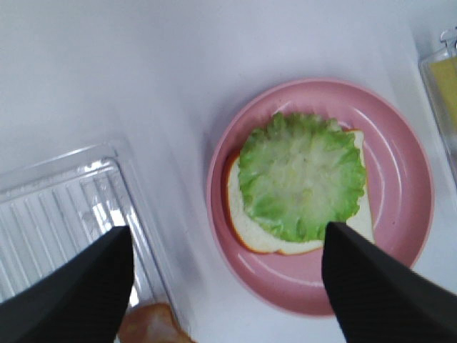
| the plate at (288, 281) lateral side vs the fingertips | right |
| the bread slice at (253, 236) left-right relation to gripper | right |
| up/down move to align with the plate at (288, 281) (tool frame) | 5.8 inches down |
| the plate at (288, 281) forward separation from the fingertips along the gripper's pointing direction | 6.2 inches |
